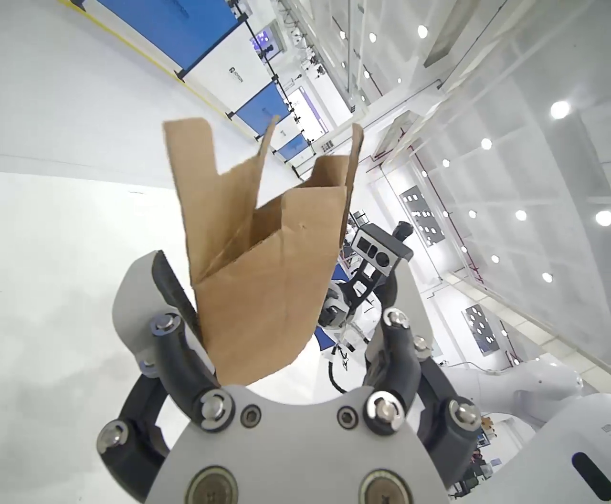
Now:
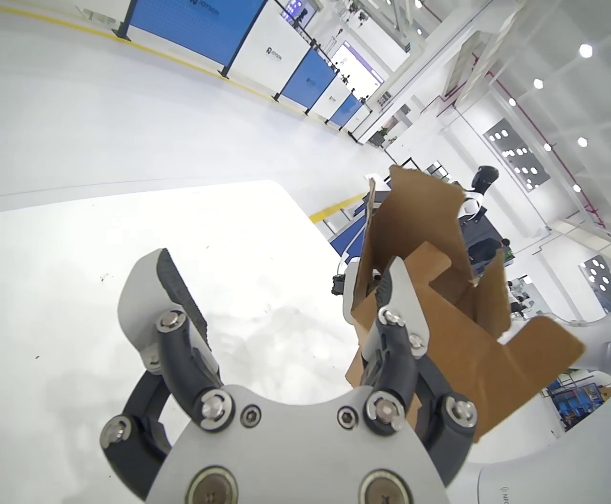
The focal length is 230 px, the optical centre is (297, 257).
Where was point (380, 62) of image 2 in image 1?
[327, 114]
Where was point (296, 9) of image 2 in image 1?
[263, 42]
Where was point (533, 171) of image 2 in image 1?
[433, 231]
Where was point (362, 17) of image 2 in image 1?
[320, 70]
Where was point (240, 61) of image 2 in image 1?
[201, 70]
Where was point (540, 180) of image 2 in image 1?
[437, 239]
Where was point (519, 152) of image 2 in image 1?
[424, 214]
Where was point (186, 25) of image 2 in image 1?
[151, 16]
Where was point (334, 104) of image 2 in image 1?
[284, 138]
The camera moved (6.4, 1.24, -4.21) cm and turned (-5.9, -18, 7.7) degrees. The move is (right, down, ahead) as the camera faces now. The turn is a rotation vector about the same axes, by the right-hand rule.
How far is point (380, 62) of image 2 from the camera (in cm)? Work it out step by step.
In image 1: (327, 114)
Lens distortion: too large to triangulate
Estimated depth ≈ 512.8 cm
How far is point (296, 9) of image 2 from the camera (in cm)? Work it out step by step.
In image 1: (263, 42)
Lens distortion: too large to triangulate
Estimated depth ≈ 442.9 cm
